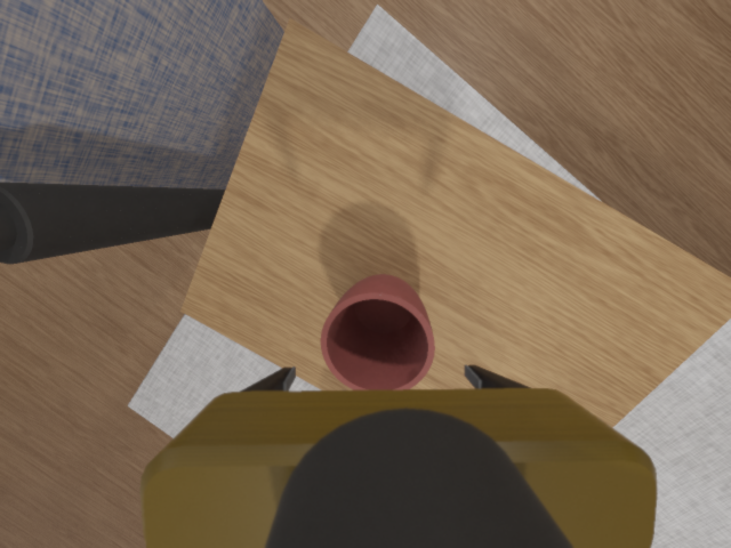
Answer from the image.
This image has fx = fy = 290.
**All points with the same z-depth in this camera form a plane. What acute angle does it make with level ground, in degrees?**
17 deg

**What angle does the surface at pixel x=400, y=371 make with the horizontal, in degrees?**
88 deg

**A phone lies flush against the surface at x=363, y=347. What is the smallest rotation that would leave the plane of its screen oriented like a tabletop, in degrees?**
82 deg

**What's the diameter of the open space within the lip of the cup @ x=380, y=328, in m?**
0.078 meters

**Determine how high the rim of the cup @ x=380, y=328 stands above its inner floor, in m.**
0.083 meters

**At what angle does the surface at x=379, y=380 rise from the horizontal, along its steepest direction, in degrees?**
89 deg

